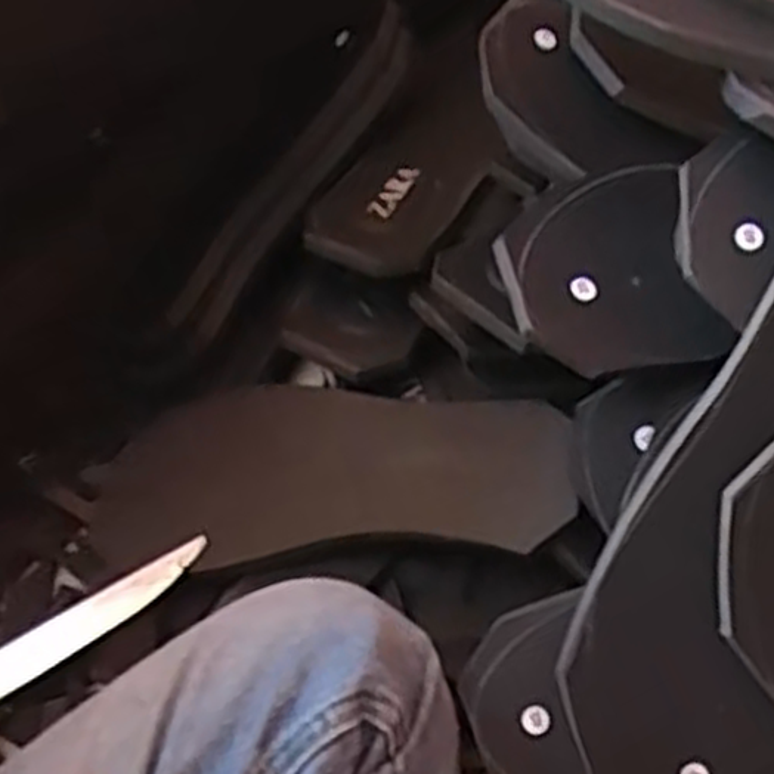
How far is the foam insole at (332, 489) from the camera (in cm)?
54.9
